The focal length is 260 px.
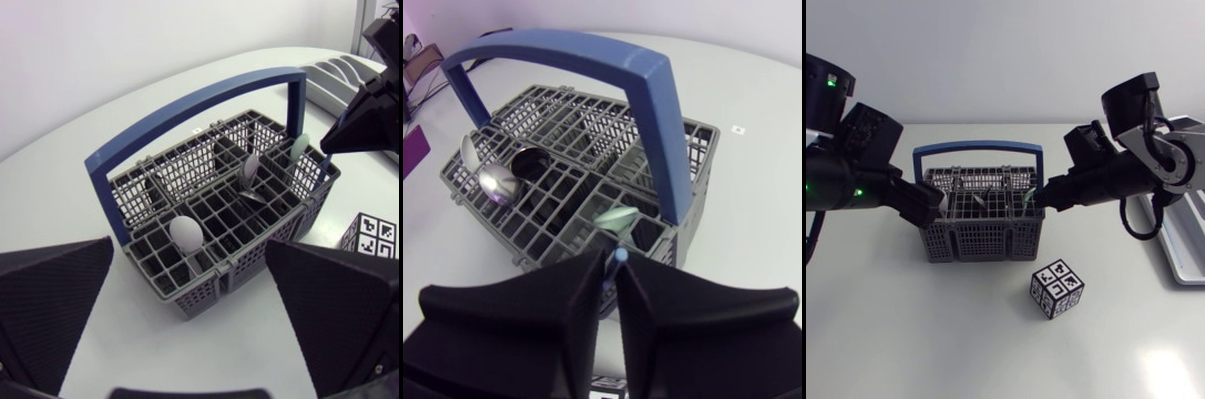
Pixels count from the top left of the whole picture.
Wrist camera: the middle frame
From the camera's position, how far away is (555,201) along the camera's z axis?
0.156 m

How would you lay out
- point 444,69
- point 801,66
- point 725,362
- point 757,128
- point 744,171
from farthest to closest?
point 801,66
point 757,128
point 744,171
point 444,69
point 725,362

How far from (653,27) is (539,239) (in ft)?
2.032

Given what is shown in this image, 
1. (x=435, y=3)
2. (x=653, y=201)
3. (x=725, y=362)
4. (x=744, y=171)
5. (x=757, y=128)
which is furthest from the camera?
(x=435, y=3)

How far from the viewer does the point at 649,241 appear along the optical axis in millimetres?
134

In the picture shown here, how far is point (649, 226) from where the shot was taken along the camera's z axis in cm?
12.8

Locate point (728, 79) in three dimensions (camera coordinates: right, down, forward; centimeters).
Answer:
(22.0, -20.9, 37.3)

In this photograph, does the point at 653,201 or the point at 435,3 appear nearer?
the point at 653,201

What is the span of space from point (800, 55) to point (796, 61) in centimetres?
1.9

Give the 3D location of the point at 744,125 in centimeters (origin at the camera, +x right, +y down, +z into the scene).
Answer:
(19.9, -10.3, 31.0)

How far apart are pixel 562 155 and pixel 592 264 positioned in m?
0.117

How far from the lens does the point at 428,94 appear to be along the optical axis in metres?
0.789

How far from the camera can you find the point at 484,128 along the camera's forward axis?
0.767 feet

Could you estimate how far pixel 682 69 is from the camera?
0.418 metres

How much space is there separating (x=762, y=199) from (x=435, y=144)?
0.653 m

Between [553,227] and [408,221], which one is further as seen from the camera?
[408,221]

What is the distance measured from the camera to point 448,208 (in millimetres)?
370

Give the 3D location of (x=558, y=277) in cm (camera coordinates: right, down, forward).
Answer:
(-1.1, 2.0, 6.2)

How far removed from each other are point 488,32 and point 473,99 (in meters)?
0.974

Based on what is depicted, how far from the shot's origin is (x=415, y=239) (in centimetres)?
35.5

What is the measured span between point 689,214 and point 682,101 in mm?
283

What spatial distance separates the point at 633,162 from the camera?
167mm

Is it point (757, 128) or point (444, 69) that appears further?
point (757, 128)
